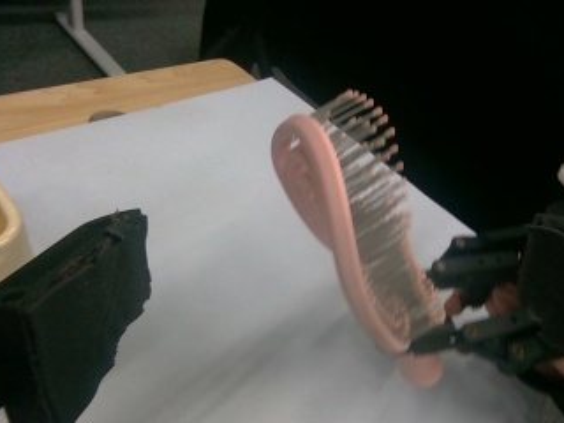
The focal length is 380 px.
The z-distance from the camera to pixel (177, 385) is 26.0 cm.
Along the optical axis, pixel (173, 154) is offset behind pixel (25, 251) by 21.4 cm.
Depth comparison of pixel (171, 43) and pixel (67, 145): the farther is pixel (171, 43).
